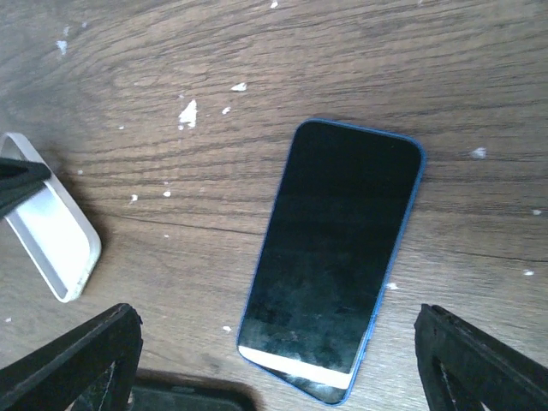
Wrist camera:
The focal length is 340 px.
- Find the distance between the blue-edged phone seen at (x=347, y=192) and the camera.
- 7in.
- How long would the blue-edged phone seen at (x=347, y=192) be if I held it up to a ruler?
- It's 6in long.
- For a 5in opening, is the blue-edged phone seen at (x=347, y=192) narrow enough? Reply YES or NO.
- YES
